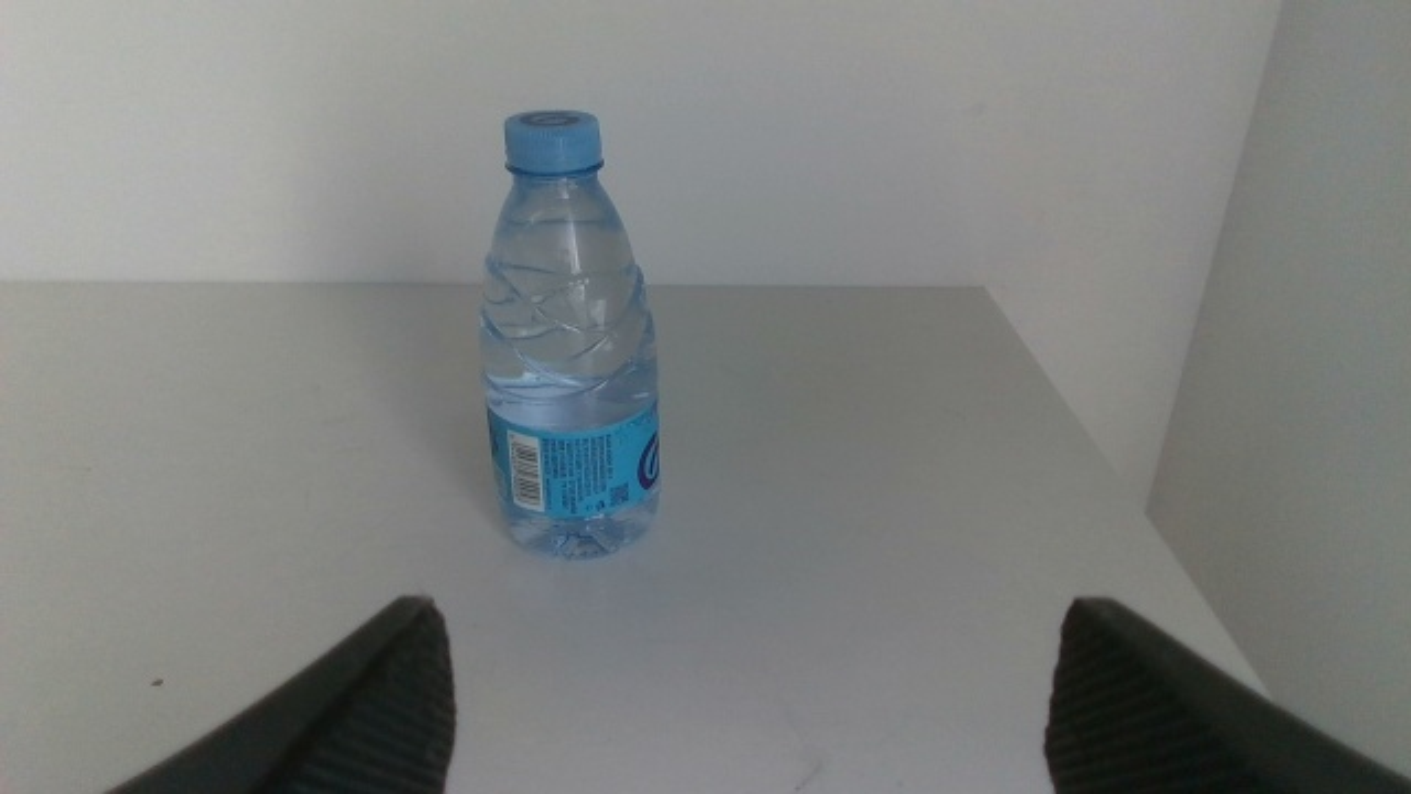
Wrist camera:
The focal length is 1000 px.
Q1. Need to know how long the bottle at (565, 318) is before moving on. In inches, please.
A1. Approximately 6.6 inches.

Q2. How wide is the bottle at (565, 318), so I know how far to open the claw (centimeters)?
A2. Somewhere near 6.4 centimeters.

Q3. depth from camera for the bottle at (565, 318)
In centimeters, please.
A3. Approximately 34.9 centimeters.

